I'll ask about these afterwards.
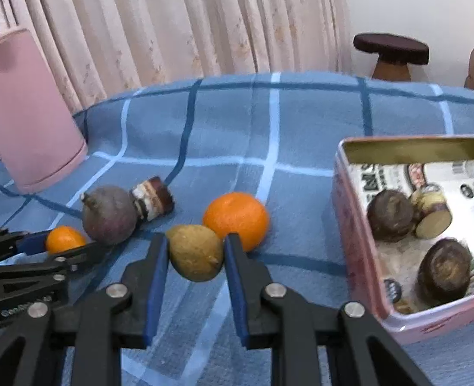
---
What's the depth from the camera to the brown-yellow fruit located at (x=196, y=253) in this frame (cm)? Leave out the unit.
11.2
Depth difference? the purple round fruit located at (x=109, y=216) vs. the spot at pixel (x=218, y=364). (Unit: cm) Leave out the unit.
5.8
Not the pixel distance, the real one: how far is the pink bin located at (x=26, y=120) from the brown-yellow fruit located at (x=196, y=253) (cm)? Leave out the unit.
31.0
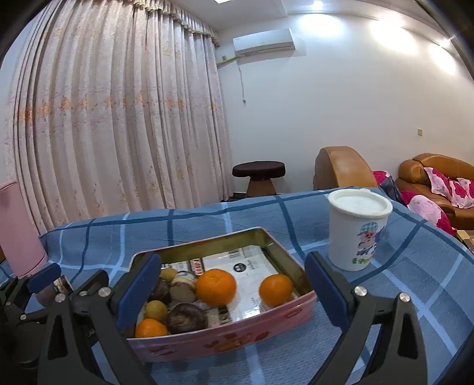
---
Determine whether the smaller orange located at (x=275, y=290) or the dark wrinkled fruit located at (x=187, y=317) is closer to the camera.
dark wrinkled fruit
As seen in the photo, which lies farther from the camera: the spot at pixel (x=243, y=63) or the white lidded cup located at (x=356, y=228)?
spot at pixel (x=243, y=63)
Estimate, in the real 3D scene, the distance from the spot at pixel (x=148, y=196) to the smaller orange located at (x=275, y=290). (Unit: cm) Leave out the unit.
137.6
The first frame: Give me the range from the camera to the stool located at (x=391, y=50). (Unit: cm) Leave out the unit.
140.9
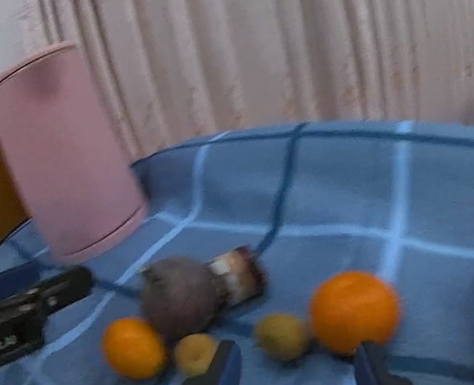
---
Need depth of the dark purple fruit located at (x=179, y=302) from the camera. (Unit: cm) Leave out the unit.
18.1
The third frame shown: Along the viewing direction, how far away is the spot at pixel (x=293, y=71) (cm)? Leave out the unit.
120.5
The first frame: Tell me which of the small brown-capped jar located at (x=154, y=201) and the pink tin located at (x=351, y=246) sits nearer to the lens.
pink tin
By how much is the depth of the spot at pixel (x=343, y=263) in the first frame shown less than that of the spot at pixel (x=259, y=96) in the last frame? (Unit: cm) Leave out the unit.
101.1
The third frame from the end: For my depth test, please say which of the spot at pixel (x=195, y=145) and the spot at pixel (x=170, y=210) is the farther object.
spot at pixel (x=195, y=145)
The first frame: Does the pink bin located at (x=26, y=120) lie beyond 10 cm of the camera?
Yes
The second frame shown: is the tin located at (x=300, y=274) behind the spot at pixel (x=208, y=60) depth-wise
No
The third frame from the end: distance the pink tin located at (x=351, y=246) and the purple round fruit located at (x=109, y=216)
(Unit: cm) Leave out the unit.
17.6
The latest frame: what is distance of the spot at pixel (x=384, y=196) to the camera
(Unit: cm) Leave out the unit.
25.9
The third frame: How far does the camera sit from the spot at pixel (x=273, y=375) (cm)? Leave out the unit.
15.6
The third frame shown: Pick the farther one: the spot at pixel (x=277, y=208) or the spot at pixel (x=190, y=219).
spot at pixel (x=190, y=219)
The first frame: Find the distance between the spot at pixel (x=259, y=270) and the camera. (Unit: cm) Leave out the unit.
9.6
